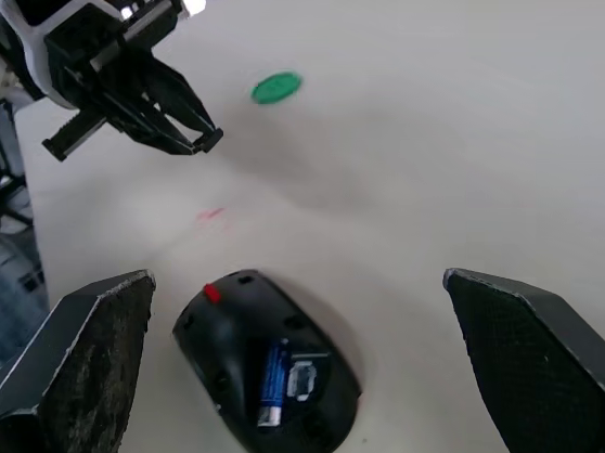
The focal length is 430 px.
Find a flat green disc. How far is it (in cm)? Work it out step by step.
Pixel: (275, 87)
Opposite edges: (253, 99), (300, 76)
Size in pixels = √((300 − 253)² + (99 − 76)²) = 52 px
Physical size ≈ 5.0 cm
Depth = focal length × physical size / size in pixels = 430 × 5.0 / 52 = 41.3 cm
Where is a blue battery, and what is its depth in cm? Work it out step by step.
Pixel: (275, 386)
Opposite edges: (267, 427), (279, 340)
Size in pixels = √((279 − 267)² + (427 − 340)²) = 88 px
Physical size ≈ 3.6 cm
Depth = focal length × physical size / size in pixels = 430 × 3.6 / 88 = 17.6 cm
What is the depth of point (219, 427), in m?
0.200
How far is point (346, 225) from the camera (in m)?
0.256
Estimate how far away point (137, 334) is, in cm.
8.9
